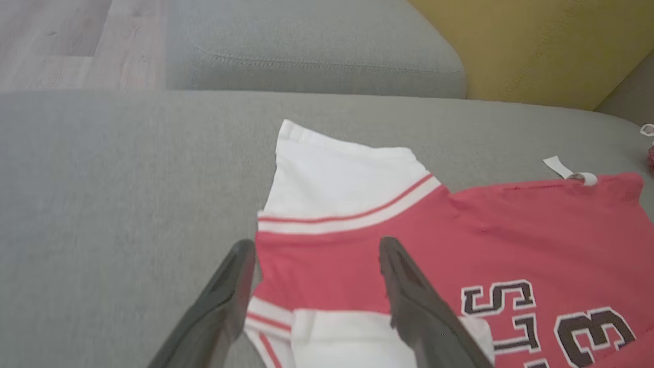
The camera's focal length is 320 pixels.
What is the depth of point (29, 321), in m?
0.174
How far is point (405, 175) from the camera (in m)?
0.282
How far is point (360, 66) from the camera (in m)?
0.535
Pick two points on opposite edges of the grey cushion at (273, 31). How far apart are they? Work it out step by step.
Physical size ≈ 53.3 cm
Opposite edges: (167, 28), (440, 36)
Size in pixels = √((440 - 167)² + (36 - 28)²) = 273 px
